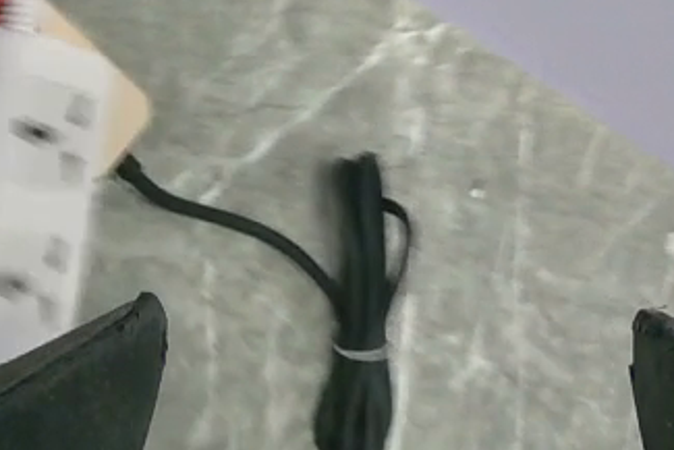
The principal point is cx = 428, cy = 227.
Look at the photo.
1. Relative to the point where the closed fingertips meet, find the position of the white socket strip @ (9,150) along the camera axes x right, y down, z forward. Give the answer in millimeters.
-140, -44, 132
